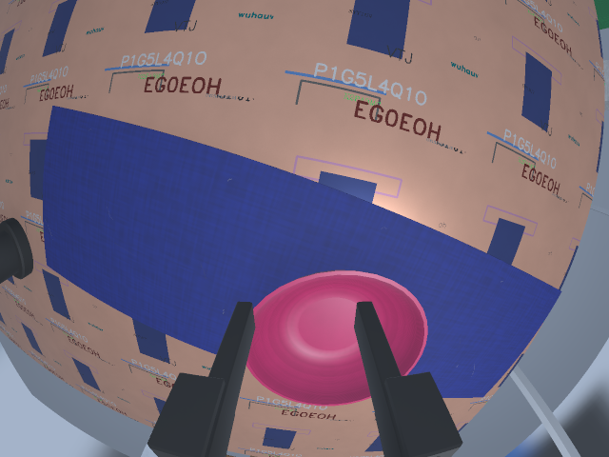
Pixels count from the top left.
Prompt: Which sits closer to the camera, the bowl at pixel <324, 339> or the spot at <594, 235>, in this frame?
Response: the bowl at pixel <324, 339>

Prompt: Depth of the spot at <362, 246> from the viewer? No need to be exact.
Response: 21 centimeters

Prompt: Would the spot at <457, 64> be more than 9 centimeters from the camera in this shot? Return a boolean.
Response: true

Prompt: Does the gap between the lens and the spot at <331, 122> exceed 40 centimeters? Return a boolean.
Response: false

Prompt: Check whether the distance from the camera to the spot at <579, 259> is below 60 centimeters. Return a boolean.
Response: false

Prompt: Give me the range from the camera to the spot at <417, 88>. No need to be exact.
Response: 17 centimeters

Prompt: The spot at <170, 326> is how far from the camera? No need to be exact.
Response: 24 centimeters

